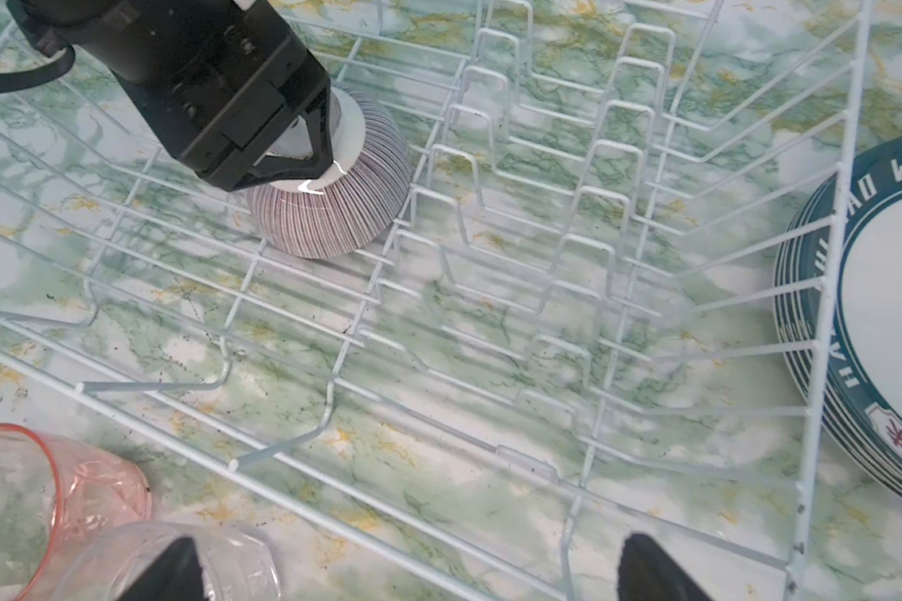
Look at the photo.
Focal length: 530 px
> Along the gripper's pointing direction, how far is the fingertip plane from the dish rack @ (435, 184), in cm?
29.6 cm
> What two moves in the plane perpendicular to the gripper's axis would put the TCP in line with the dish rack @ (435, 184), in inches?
Right 0.9 in and down 1.5 in
